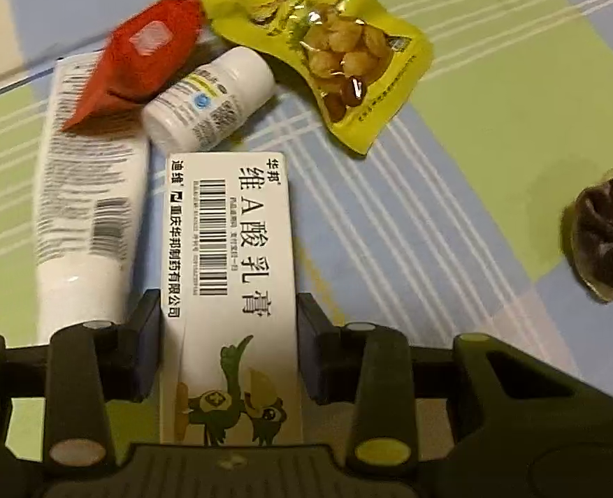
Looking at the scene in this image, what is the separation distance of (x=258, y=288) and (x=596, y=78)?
0.724ft

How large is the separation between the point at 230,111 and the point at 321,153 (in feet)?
0.14

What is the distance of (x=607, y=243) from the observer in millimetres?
179

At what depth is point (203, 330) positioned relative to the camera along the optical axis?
14.2 centimetres

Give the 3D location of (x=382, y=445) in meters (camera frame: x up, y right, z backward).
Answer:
(-0.027, 0.011, -0.067)

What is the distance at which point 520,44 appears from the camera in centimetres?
24.1

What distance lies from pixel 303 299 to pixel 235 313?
0.02 metres

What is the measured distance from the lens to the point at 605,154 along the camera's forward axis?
225mm

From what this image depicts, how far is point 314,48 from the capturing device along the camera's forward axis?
0.649 ft

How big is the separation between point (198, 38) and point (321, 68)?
0.05 metres

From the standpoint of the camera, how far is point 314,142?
203mm

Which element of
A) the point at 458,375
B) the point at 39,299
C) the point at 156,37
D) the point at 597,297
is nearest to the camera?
the point at 458,375

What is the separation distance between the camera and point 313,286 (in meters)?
0.18

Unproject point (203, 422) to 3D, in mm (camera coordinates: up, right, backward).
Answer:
(-46, -26, -129)

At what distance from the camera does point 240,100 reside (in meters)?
0.18

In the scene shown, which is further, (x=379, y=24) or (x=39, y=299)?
(x=379, y=24)

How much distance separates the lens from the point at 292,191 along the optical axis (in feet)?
0.64

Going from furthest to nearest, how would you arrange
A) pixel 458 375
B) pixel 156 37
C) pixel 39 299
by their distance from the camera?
pixel 156 37
pixel 39 299
pixel 458 375

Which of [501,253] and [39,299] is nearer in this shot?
[39,299]

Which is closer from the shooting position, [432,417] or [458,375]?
[458,375]

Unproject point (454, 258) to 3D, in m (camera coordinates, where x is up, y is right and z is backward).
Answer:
(-0.005, 0.057, -0.196)

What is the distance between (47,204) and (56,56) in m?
0.08

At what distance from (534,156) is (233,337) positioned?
0.16m
